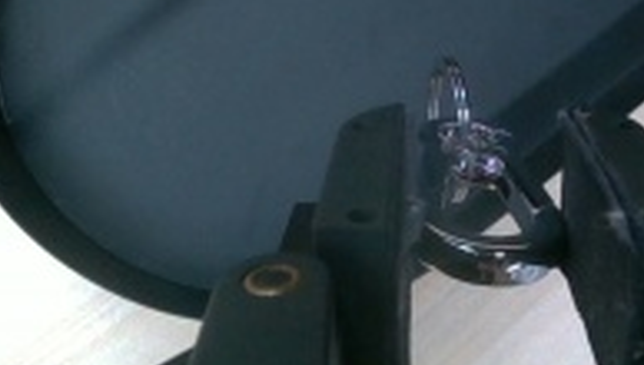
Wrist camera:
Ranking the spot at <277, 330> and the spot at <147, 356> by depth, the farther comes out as the spot at <147, 356>.
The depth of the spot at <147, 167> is twenty-one centimetres.
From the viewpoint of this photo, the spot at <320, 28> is twenty-one centimetres away.
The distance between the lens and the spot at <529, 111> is twenty-two centimetres.
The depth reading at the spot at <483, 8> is twenty-one centimetres.
